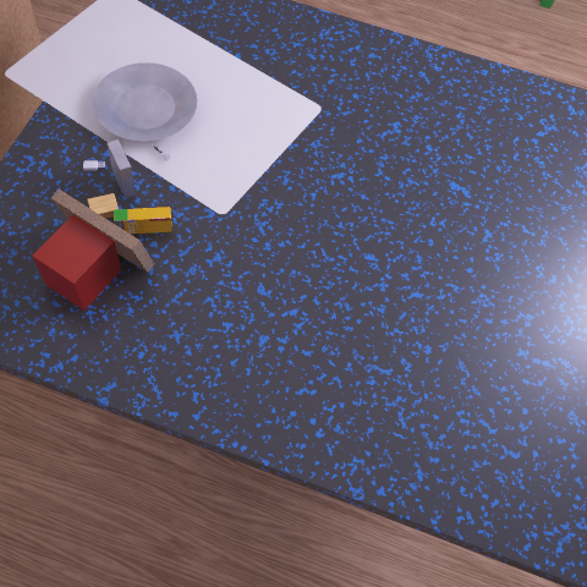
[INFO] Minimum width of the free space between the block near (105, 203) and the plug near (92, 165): 6 cm
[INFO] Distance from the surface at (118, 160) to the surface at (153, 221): 11 cm
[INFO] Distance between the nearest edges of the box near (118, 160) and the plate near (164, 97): 5 cm
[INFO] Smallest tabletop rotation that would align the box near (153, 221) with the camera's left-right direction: 7 deg
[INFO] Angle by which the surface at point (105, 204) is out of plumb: 89 deg
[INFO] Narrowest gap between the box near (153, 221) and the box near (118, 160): 5 cm
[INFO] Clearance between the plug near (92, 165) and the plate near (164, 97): 5 cm
